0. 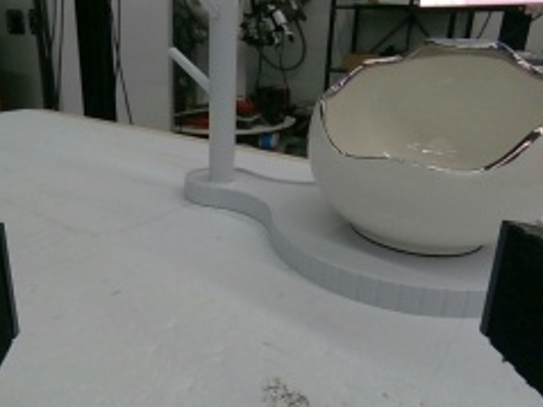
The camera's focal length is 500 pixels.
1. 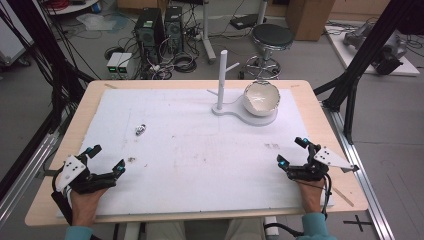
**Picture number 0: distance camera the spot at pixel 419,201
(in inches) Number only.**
9.6

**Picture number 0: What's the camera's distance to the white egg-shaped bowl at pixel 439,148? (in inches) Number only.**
12.4

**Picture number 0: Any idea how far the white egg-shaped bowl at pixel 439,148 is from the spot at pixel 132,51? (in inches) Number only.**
94.5

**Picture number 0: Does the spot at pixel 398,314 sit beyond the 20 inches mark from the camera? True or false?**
False.

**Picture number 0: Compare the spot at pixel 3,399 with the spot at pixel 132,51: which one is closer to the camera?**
spot at pixel 3,399

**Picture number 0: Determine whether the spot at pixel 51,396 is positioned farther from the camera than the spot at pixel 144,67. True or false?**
False.

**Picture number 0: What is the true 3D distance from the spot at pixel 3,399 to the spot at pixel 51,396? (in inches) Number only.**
0.7

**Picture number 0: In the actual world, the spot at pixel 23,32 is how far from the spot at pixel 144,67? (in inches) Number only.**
24.0

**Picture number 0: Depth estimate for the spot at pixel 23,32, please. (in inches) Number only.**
89.7

